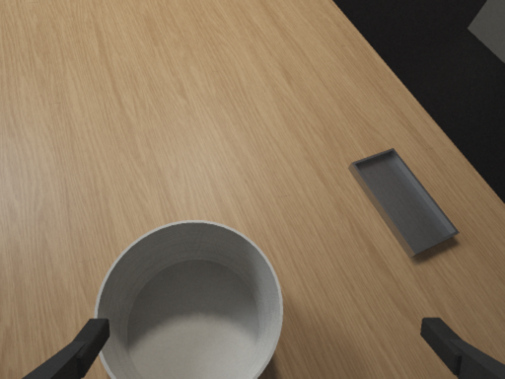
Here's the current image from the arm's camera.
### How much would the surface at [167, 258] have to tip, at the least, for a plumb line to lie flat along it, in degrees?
7

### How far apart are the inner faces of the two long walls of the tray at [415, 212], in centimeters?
5.4

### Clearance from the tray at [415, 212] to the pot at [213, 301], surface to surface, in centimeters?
15.6

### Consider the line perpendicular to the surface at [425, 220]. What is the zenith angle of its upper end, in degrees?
0

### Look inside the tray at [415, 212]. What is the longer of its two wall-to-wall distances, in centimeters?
11.0

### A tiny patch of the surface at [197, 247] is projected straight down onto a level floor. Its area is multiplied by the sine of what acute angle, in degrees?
6

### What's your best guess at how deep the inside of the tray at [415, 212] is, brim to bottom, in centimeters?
0.8

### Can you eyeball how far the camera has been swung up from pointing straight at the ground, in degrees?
31

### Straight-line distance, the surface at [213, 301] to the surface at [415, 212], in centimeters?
23.2

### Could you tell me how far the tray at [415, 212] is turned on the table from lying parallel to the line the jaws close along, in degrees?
66

